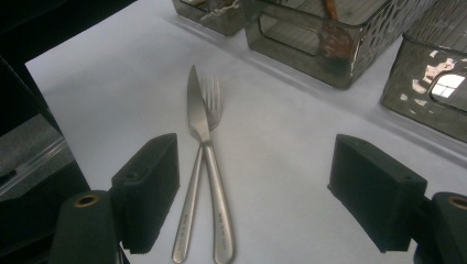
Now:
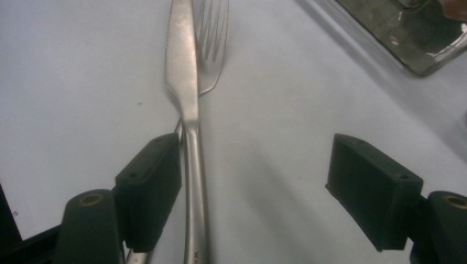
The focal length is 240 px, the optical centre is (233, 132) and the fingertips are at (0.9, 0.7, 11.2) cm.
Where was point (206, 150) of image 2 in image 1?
[219, 159]
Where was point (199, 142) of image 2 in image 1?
[214, 154]
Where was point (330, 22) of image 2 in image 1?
[282, 74]
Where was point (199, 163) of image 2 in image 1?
[215, 165]
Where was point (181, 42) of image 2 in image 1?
[194, 102]
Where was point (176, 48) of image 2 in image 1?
[193, 105]
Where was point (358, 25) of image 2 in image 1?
[299, 72]
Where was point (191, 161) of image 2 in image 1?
[209, 164]
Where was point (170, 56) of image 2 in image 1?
[190, 111]
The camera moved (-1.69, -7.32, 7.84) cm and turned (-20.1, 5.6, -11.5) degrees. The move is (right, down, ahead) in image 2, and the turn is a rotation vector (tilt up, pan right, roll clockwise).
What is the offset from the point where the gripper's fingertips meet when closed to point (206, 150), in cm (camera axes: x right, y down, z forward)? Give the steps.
Same point in image 1: (219, 159)
Lens distortion: small
With the camera's turn undone = (219, 159) rotated by (20.1, -5.6, 11.5) degrees = (198, 68)
Disparity in y = 68 − 150 = -82 px
Pixels from centre = 68 − 132 = -64 px
Depth = (focal length × move down − pixels from centre × move ahead) ÷ disparity = (240 × (-7.32) − (-64) × 7.84) ÷ (-82) = (-1756.8 − (-501.76)) ÷ (-82) = -1255.04 ÷ (-82) = 15.3 cm
Right of the camera = (x − centre x) × depth ÷ focal length = (206 − 233) × 15.3 ÷ 240 = -1.7 cm
Down from the camera = (y − centre y) × depth ÷ focal length = (150 − 132) × 15.3 ÷ 240 = 1.1 cm
Offset = (right, down, depth) − fingertips = (-1.7, 1.1, 15.3) − (0.9, 0.7, 11.2) = (-2.6, 0.4, 4.1) cm
Between the fingers? no
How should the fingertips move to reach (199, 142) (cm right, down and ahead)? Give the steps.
Same point in image 1: (214, 154)
Lens distortion: small
With the camera's turn undone = (214, 154) rotated by (20.1, -5.6, 11.5) degrees = (194, 62)
Disparity in y = 62 − 142 = -80 px
Pixels from centre = 62 − 132 = -70 px
Depth = (focal length × move down − pixels from centre × move ahead) ÷ disparity = (240 × (-7.32) − (-70) × 7.84) ÷ (-80) = (-1756.8 − (-548.8)) ÷ (-80) = -1208 ÷ (-80) = 15.1 cm
Right of the camera = (x − centre x) × depth ÷ focal length = (199 − 233) × 15.1 ÷ 240 = -2.1 cm
Down from the camera = (y − centre y) × depth ÷ focal length = (142 − 132) × 15.1 ÷ 240 = 0.6 cm
Offset = (right, down, depth) − fingertips = (-2.1, 0.6, 15.1) − (0.9, 0.7, 11.2) = (-3.0, -0.1, 3.9) cm
Between the fingers? no
